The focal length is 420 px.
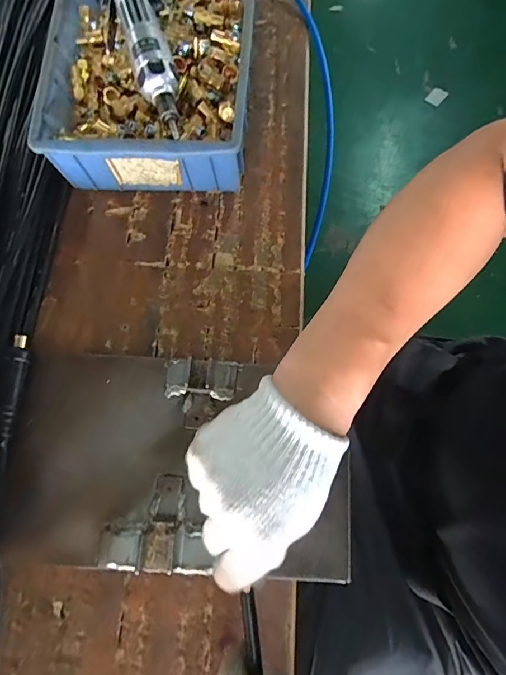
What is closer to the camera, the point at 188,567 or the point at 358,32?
the point at 188,567

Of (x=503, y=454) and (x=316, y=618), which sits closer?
(x=503, y=454)

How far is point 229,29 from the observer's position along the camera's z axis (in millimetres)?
426

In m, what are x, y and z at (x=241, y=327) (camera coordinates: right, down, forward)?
(-0.011, -0.011, 0.425)

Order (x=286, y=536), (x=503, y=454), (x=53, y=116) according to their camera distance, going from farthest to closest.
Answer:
(x=53, y=116)
(x=503, y=454)
(x=286, y=536)

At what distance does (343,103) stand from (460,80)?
0.42m

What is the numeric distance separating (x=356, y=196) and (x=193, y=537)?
1.18 meters

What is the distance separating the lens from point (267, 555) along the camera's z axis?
0.26 m

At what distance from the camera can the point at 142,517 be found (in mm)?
371

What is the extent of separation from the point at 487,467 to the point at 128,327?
346 mm

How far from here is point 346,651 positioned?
42.8cm

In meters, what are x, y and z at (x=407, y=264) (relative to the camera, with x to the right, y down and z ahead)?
(0.109, -0.052, 0.293)

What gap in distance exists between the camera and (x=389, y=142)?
4.368 feet

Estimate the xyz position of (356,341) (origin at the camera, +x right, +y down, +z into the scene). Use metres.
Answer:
(0.071, 0.002, 0.288)

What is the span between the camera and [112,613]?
370mm

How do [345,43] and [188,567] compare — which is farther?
[345,43]

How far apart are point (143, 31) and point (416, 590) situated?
2.035 ft

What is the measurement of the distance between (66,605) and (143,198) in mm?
397

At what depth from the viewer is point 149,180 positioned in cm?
44.8

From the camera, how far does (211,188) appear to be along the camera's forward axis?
17.97 inches

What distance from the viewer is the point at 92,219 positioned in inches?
18.33

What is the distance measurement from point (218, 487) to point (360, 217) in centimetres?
120.0

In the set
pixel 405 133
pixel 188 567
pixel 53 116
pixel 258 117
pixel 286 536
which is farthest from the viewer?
pixel 405 133
